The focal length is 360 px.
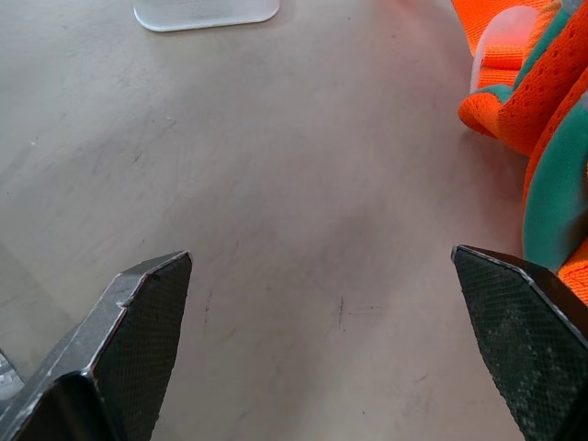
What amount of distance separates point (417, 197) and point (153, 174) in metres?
0.113

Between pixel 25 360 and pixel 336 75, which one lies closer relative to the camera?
pixel 25 360

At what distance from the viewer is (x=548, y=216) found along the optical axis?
121mm

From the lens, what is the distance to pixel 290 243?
0.143 metres

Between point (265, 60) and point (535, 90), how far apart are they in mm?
126

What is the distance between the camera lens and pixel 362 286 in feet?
0.450

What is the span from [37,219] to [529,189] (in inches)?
7.20

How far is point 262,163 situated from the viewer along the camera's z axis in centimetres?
16.0

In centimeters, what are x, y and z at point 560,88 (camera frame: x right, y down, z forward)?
(8.3, -4.0, 11.0)

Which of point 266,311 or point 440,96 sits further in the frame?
point 440,96

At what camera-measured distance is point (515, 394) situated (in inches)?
2.90

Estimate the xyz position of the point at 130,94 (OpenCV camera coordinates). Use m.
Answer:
(-0.077, -0.061, 0.173)

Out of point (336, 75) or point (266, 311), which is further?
point (336, 75)

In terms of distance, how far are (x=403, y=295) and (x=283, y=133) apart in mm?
89

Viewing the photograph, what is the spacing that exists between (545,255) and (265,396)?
0.112 meters

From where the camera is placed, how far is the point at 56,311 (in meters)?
0.123

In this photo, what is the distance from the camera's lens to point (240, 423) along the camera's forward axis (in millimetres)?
111

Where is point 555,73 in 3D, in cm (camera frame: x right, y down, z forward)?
(8.1, -4.5, 11.0)

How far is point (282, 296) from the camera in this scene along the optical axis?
133mm

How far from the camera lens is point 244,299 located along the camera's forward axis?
0.431 ft

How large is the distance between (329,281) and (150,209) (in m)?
0.077
